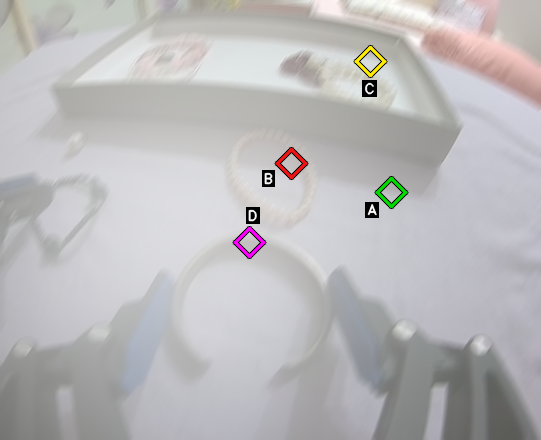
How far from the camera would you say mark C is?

About 10.4 inches

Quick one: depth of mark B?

About 6.5 inches

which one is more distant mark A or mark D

Mark A

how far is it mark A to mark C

About 7.7 inches

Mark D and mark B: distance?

About 2.4 inches

